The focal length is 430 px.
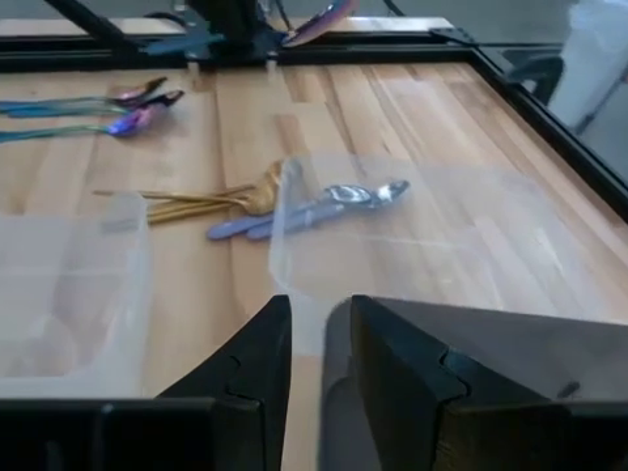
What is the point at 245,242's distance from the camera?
1.217ft

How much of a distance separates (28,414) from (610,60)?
8.318 feet

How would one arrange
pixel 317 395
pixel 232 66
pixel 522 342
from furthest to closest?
1. pixel 232 66
2. pixel 317 395
3. pixel 522 342

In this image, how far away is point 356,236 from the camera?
39.1 cm

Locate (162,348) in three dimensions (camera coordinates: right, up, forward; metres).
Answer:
(-0.108, -0.080, 0.293)

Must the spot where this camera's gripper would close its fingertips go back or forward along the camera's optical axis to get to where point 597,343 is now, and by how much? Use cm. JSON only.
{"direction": "forward", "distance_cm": 14.3}

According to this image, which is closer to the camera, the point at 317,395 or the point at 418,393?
the point at 418,393

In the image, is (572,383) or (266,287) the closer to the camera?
(572,383)

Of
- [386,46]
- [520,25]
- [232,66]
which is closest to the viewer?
[232,66]

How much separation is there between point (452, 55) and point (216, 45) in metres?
0.363

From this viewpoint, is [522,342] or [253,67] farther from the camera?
[253,67]

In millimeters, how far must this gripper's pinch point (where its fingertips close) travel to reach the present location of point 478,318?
170

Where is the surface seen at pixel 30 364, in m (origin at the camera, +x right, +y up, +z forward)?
(-0.193, -0.088, 0.274)

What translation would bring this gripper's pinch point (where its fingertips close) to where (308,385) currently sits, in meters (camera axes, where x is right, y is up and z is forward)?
(-0.008, -0.083, 0.178)

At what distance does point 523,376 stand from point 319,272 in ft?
0.534

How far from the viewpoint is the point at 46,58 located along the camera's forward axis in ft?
1.792

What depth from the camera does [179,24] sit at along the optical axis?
2.203ft

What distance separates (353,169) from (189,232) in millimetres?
190

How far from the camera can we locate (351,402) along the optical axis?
0.282m

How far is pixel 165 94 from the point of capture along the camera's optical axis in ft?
1.635

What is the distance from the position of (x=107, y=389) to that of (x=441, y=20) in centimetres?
78.3

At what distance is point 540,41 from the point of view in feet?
10.095

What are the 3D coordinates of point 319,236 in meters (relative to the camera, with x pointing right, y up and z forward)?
(0.005, -0.001, 0.386)

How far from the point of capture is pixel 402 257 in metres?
0.379

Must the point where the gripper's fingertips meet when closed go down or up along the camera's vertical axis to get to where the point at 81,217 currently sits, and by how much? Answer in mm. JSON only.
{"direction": "up", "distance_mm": 35}

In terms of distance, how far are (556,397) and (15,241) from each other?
0.436 meters

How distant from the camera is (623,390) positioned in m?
0.263
